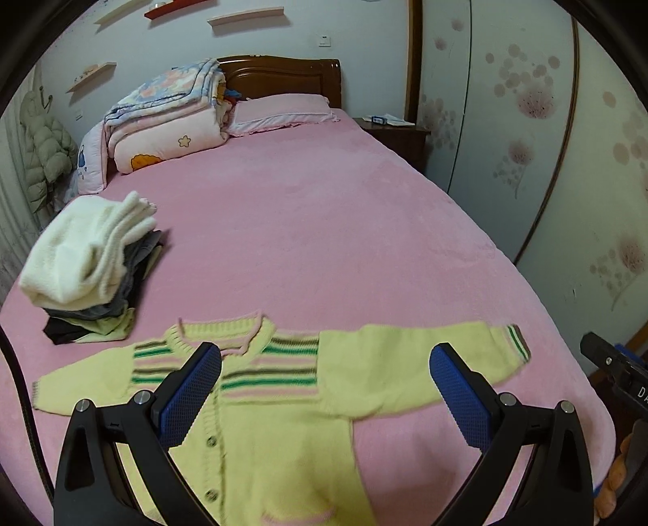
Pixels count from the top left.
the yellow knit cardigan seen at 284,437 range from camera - 8.6 inches
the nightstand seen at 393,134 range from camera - 52.8 inches
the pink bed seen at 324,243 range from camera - 18.0 inches
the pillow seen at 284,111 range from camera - 45.3 inches
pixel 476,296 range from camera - 13.7 inches
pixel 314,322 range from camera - 13.2 inches
